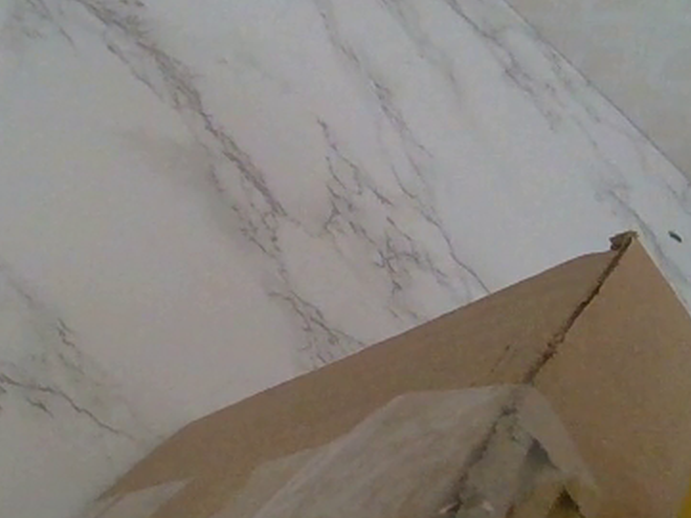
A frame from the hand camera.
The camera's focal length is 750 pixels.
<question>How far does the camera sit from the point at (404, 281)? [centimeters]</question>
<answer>32.4 centimeters</answer>
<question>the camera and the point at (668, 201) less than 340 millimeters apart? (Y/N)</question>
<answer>N</answer>
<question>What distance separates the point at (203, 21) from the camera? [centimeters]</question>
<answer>30.7 centimeters</answer>
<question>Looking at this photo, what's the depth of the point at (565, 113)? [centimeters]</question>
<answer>45.6 centimeters</answer>
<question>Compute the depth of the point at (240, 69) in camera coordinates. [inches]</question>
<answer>12.2 inches</answer>
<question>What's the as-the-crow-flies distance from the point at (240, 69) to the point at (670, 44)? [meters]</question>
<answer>0.279 meters</answer>
